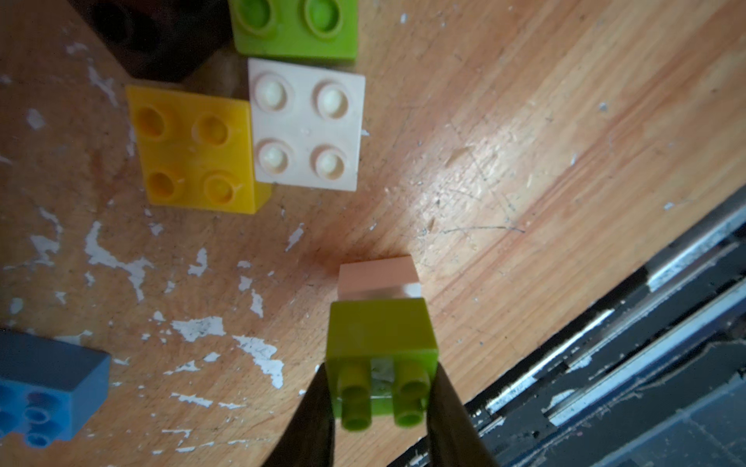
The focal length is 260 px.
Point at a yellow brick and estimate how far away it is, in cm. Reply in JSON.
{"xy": [192, 130], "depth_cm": 7.5}
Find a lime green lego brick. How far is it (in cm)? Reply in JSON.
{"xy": [309, 30], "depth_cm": 7.1}
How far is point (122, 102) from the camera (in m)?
0.087
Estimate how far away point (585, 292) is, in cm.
13.2
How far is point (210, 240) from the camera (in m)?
0.107
